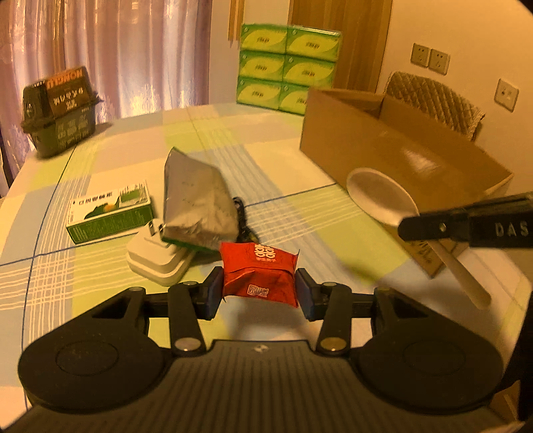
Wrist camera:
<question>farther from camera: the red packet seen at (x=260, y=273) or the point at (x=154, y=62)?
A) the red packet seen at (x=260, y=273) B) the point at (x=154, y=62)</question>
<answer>B)</answer>
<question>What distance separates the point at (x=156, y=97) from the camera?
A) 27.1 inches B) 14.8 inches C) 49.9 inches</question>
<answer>C)</answer>
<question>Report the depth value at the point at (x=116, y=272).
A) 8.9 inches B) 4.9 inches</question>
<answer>A)</answer>
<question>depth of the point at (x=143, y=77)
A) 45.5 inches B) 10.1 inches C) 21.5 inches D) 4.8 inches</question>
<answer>A)</answer>
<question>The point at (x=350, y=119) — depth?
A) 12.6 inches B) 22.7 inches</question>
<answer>A)</answer>
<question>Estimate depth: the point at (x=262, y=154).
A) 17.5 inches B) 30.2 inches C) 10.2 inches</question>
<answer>A)</answer>
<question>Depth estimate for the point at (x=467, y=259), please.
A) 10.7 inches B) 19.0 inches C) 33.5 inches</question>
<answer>A)</answer>
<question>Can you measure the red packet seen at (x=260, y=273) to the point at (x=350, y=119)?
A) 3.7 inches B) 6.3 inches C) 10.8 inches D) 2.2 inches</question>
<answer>C)</answer>
